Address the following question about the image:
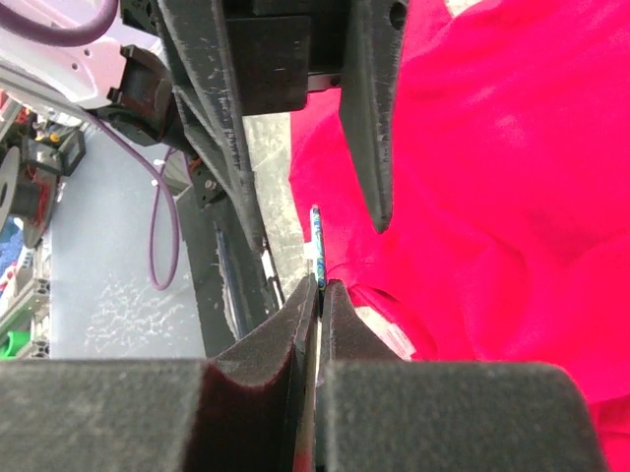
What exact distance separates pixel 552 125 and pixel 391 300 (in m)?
0.172

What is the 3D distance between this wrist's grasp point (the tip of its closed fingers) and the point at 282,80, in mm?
104

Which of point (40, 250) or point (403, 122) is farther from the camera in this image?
point (40, 250)

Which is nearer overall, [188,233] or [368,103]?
[368,103]

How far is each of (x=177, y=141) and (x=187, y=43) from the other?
1.322 feet

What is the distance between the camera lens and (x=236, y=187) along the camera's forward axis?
16.4cm

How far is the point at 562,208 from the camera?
27.4cm

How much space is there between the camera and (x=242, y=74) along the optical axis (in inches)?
7.58

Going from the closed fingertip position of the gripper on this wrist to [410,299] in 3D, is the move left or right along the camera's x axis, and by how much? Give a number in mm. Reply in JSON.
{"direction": "right", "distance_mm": 70}

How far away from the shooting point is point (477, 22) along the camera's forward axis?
329mm

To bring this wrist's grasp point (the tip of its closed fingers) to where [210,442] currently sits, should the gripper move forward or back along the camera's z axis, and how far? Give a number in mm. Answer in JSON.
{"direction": "back", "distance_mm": 113}

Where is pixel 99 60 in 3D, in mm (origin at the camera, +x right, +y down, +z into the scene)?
(-207, -170, 420)

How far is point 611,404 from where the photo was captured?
0.222 metres

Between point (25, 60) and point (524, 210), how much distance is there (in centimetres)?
43.4

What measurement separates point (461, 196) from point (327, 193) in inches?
5.11

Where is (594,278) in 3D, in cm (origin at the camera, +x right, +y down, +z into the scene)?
(16.5, 2.5, 24.2)

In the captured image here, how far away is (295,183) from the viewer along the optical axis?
43.6 cm

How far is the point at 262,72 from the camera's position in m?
0.193

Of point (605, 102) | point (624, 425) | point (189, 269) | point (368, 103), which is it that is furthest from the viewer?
point (189, 269)

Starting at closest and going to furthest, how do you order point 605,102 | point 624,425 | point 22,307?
point 624,425, point 605,102, point 22,307

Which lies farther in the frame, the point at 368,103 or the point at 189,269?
the point at 189,269

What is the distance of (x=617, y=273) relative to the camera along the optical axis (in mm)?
238

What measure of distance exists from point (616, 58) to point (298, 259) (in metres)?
0.301

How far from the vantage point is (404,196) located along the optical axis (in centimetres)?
34.9

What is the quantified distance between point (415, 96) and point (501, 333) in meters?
0.212

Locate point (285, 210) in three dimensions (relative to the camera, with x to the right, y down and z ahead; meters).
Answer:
(-0.030, -0.026, 0.449)

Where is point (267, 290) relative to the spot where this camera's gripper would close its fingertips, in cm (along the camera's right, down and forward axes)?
(-5.1, 3.8, 29.1)
